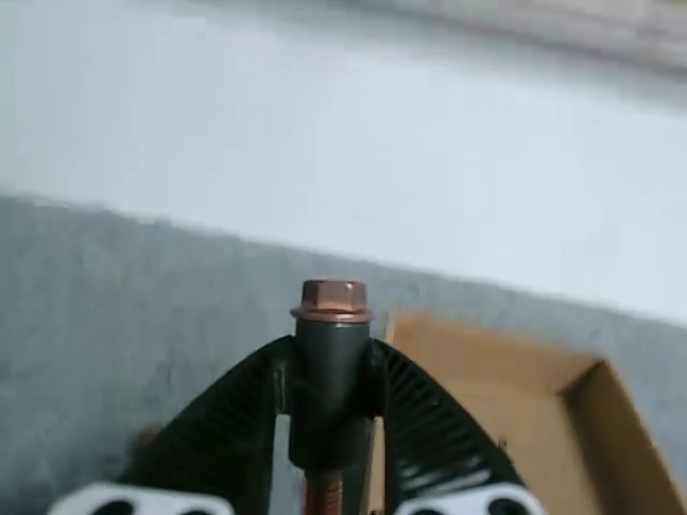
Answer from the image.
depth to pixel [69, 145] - 444 millimeters.
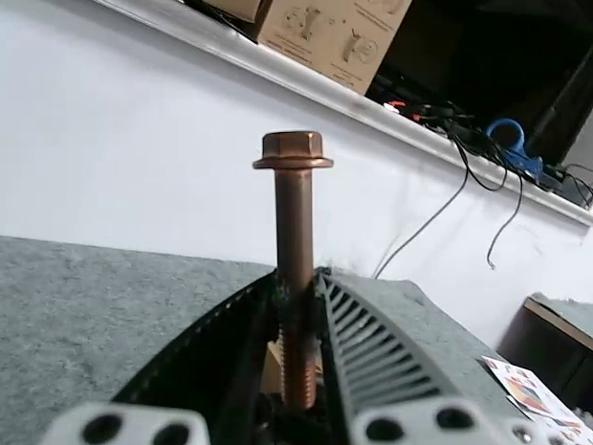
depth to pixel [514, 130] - 786 millimeters.
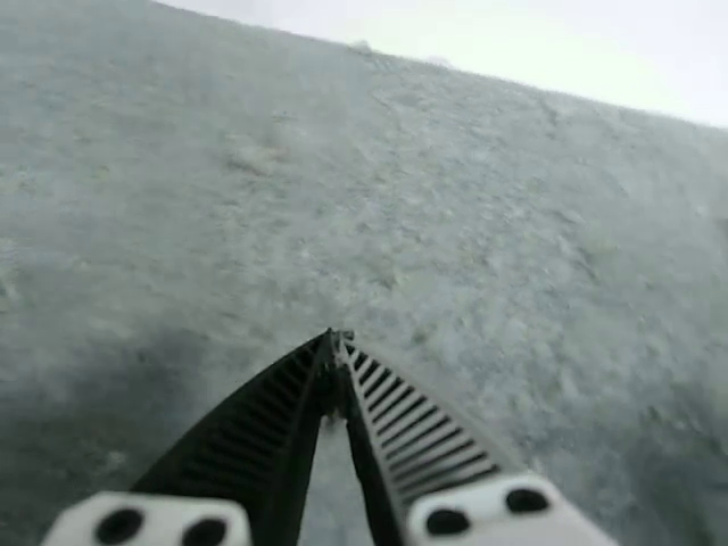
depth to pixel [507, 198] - 305 millimeters.
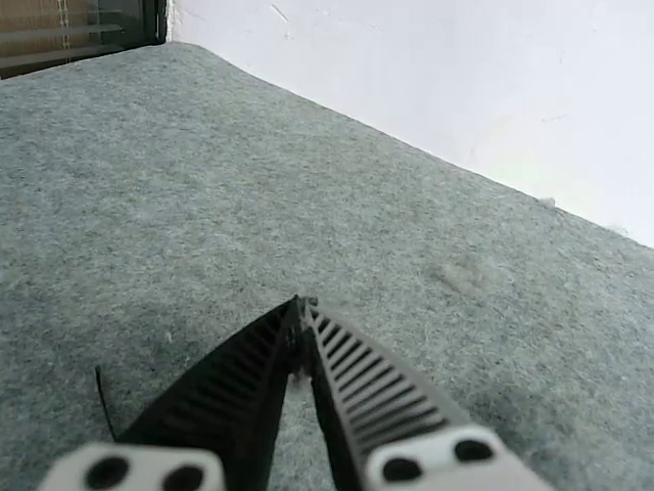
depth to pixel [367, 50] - 437 millimeters.
